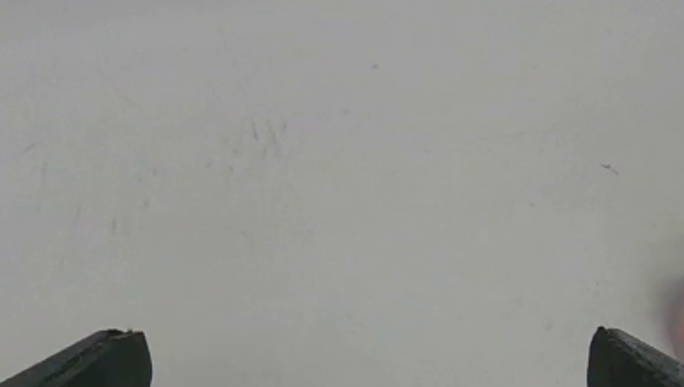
Of point [626, 230] and point [101, 361], the one nearer the lens is point [101, 361].
A string stretched from point [101, 361] to point [405, 53] would measure 0.463 meters.
Between point [357, 244] and point [373, 37], the nearer to the camera turns out to be point [357, 244].
Depth-wise, of point [0, 11] and point [405, 53], the nearer is point [405, 53].
The estimated depth of point [488, 15] from the camera is 0.575 meters.
The distance of point [488, 15] from point [626, 230] is about 0.206 meters.
